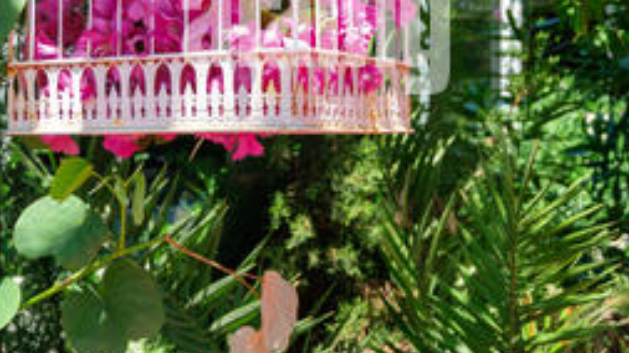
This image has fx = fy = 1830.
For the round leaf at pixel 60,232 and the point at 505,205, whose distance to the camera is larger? The point at 505,205.
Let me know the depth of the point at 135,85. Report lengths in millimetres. About 1287 millimetres.
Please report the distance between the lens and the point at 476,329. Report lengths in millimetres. About 1738 millimetres.
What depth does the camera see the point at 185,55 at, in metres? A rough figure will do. About 1.26 metres.
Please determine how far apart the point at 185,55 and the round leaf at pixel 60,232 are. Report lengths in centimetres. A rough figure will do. About 20 centimetres.
